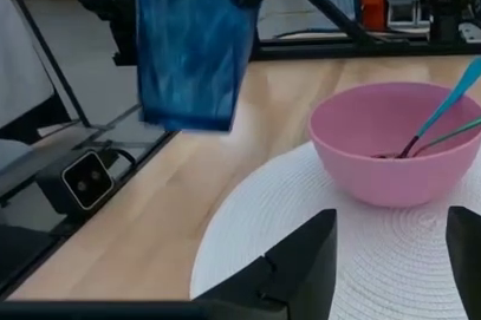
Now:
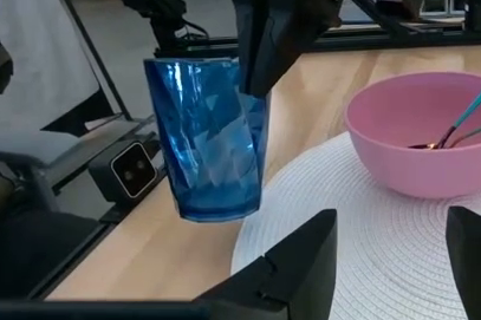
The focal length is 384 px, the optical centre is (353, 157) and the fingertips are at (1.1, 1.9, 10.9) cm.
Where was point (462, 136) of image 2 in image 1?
[424, 145]
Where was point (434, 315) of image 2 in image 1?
out of view
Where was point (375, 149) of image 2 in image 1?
[339, 159]
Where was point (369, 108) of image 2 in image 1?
[333, 117]
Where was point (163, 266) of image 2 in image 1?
[119, 279]
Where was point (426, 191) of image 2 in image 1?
[388, 200]
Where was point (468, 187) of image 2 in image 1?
[430, 195]
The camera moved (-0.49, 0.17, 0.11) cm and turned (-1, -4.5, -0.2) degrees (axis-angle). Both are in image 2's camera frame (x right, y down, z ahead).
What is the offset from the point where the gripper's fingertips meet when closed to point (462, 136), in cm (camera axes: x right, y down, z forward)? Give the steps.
Match in image 1: (424, 145)
Lens distortion: small
Without the rotation = (424, 145) rotated by (1, 4.5, 0.2) degrees = (456, 138)
Shift in x = 456 - 462 = -6 px, too small to triangulate
Estimated depth ≈ 34.6 cm
Right of the camera = (x - centre x) × depth / focal length = (462 - 353) × 34.6 / 384 = 9.8 cm
Down from the camera = (y - centre y) × depth / focal length = (136 - 157) × 34.6 / 384 = -1.9 cm
From the fingertips = (right, down, depth) - fingertips = (9.8, -1.9, 34.6) - (1.1, 1.9, 10.9) = (8.7, -3.8, 23.7) cm
Would closing now pinch that exact spot? no
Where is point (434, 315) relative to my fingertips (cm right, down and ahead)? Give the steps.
Match in image 1: out of view, so can't triangulate
Estimated depth ≈ 23.5 cm
Right of the camera = (x - centre x) × depth / focal length = (434 - 353) × 23.5 / 384 = 5.0 cm
Down from the camera = (y - centre y) × depth / focal length = (315 - 157) × 23.5 / 384 = 9.7 cm
From the fingertips = (right, down, depth) - fingertips = (5.0, 9.7, 23.5) - (1.1, 1.9, 10.9) = (3.9, 7.8, 12.6) cm
Would closing now pinch that exact spot? no
